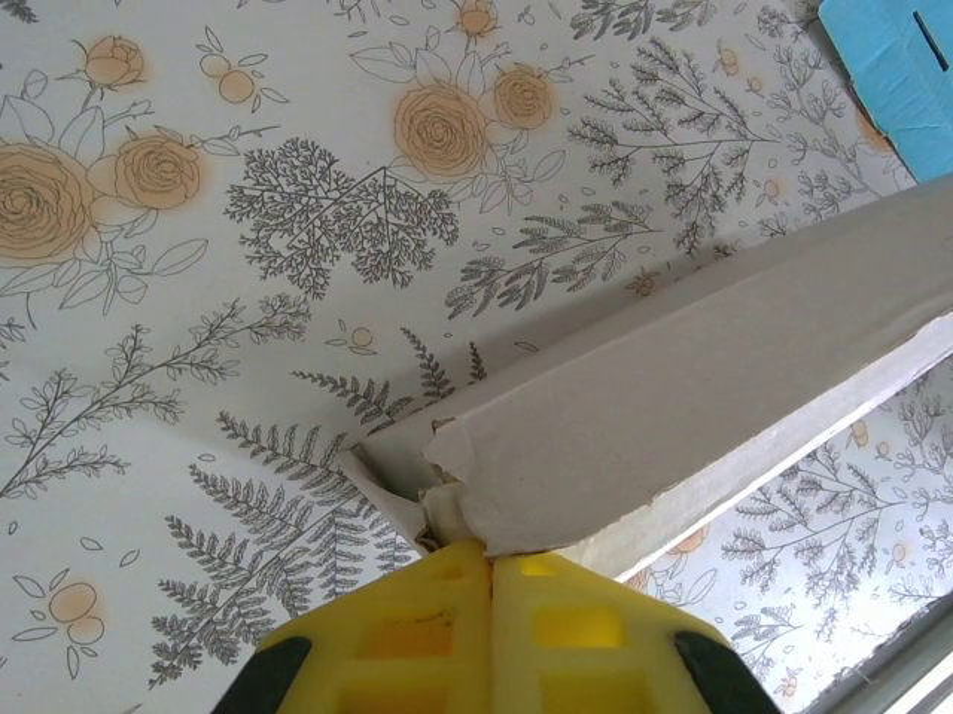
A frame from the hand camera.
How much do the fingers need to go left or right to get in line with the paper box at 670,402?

right by 3.4 centimeters

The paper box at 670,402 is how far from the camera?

10.9 centimeters

